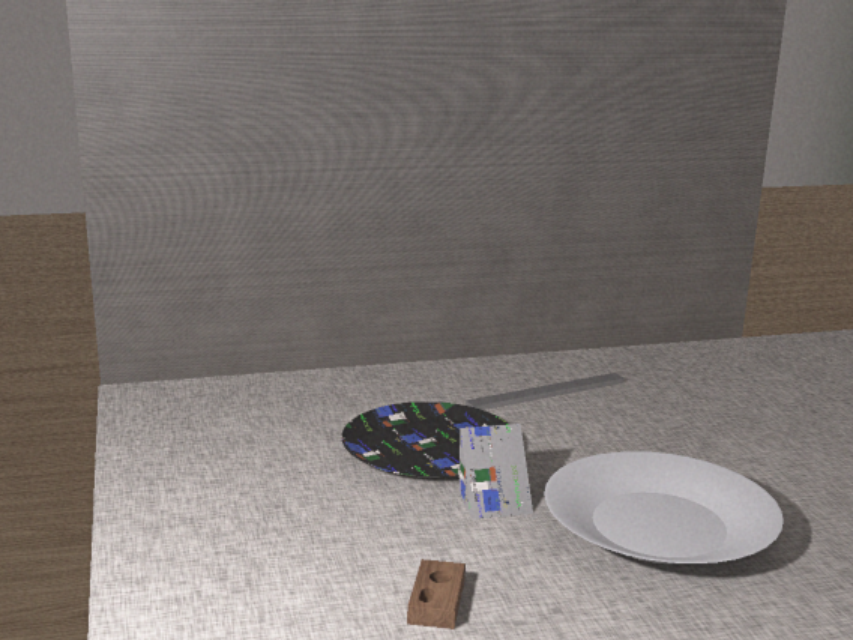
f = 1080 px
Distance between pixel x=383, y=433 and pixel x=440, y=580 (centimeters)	27.1 centimetres
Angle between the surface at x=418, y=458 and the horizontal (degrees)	0°
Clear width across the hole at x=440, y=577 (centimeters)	1.7 centimetres
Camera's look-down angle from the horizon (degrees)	19°
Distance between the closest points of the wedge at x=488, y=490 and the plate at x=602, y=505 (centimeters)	1.5 centimetres
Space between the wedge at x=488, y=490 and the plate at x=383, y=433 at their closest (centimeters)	1.1 centimetres
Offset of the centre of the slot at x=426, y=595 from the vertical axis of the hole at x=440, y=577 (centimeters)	2.6 centimetres
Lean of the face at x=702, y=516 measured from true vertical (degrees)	90°
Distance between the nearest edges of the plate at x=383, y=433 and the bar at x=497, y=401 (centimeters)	1.6 centimetres
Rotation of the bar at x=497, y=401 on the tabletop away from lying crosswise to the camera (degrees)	28°
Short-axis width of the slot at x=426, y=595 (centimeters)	1.0 centimetres
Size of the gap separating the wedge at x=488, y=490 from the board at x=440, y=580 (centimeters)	9.4 centimetres
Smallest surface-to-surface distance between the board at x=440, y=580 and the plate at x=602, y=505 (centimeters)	9.0 centimetres
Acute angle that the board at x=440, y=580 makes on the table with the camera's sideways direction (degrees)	81°
